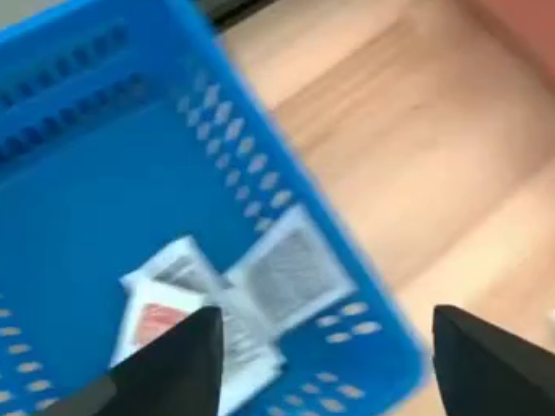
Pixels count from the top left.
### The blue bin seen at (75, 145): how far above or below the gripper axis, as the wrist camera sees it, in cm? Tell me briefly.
Approximately 2.2 cm up.

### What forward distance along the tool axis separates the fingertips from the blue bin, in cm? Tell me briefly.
Roughly 10.2 cm.

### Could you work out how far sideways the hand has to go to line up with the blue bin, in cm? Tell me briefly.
Roughly 8.9 cm to the left for the blue bin.

